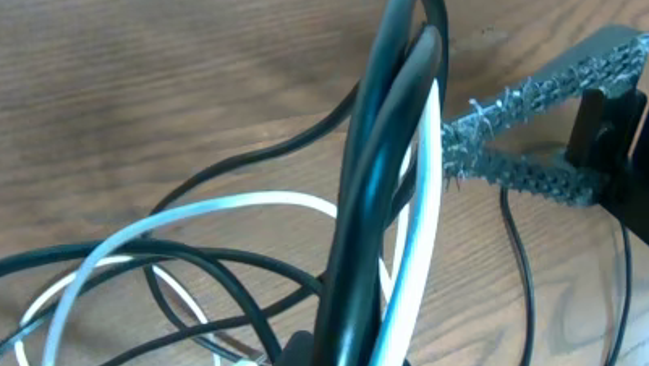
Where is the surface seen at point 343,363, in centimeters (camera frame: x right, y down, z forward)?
(0.3, 2.3, 6.9)

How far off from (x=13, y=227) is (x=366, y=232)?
11.89 inches

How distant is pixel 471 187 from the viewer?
16.66 inches

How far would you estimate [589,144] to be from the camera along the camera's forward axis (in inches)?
7.03

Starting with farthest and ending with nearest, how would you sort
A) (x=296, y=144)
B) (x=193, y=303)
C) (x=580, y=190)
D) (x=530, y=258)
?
1. (x=530, y=258)
2. (x=296, y=144)
3. (x=193, y=303)
4. (x=580, y=190)

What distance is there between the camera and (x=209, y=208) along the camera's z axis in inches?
13.76

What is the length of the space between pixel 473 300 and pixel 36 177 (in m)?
0.31

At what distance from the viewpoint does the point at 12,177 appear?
1.040ft

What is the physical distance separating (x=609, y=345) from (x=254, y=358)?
0.29m

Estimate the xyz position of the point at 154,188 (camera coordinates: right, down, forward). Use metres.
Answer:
(-0.109, 0.004, 0.342)

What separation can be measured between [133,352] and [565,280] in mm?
331

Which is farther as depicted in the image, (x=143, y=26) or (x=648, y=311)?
(x=648, y=311)

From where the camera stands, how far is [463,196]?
0.42m

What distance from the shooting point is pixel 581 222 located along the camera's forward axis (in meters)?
0.45

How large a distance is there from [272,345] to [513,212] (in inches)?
8.85

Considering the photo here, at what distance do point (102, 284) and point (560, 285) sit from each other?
13.50 inches

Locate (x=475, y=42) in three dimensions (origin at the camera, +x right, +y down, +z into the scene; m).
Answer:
(0.137, -0.127, 0.470)

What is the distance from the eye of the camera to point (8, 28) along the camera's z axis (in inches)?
13.44

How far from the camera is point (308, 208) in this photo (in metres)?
0.37

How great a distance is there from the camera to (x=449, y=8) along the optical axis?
472 mm

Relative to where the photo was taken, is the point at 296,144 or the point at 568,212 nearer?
the point at 296,144

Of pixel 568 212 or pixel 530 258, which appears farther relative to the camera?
pixel 568 212

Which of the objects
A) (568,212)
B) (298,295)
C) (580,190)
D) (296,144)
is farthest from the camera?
(568,212)
